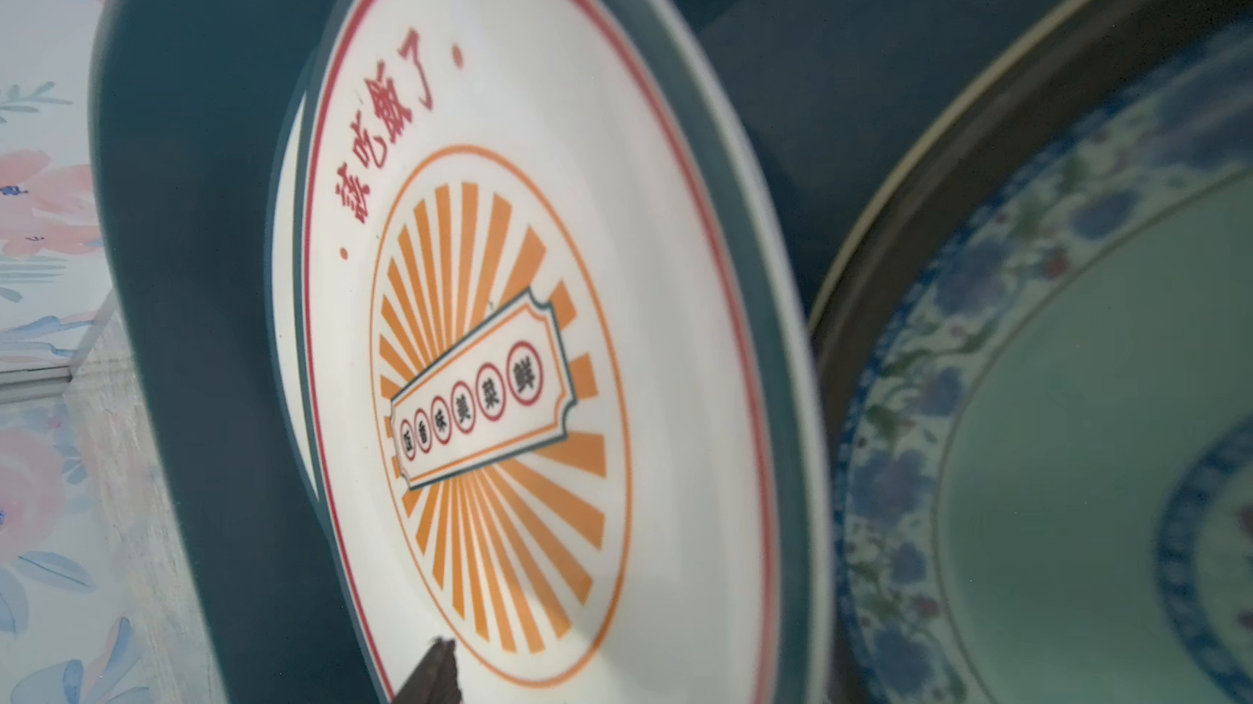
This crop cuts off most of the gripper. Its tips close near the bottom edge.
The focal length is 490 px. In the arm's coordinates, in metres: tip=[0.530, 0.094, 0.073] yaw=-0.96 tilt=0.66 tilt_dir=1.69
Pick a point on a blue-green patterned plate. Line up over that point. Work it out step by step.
Blue-green patterned plate: pixel (1113, 484)
Spot straight below the gripper: (597, 645)
Offset right in the image: about 0.075 m
Offset up in the image: about 0.041 m
Image right, in the arm's axes = (cos(yaw), sin(yaw)) = (cos(-0.96), sin(-0.96)) = (0.574, -0.819)
Image up, in the arm's axes = (-sin(yaw), cos(yaw)) = (0.819, 0.574)
Move = offset right * image right + offset up * image up = 0.075 * (0.574, -0.819) + 0.041 * (0.819, 0.574) = (0.077, -0.038) m
New position = tip + move = (0.530, 0.094) + (0.077, -0.038) = (0.607, 0.056) m
Distance to move = sqrt(0.077^2 + (-0.038)^2) = 0.086 m
Lined up to begin with (within 0.02 m)? 0.086 >= 0.02, so no
